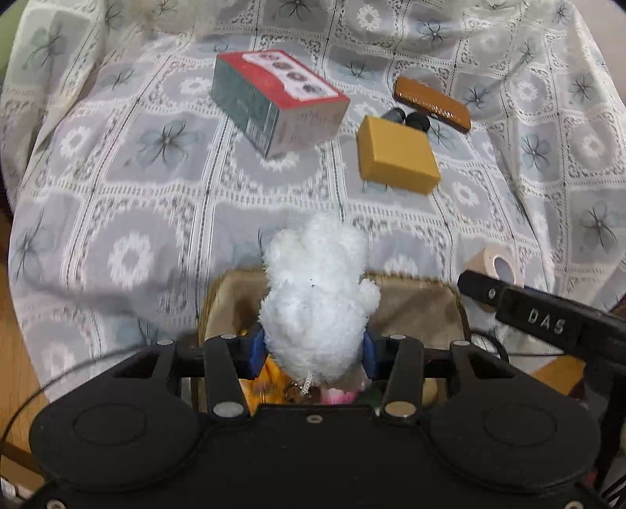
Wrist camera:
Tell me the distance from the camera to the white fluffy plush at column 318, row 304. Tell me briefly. It's about 12.6 centimetres away.
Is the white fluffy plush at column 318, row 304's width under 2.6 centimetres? No.
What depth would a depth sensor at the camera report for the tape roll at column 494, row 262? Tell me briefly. Roughly 17.7 centimetres.
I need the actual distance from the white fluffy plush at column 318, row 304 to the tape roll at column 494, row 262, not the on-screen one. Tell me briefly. Straight line: 13.5 centimetres.
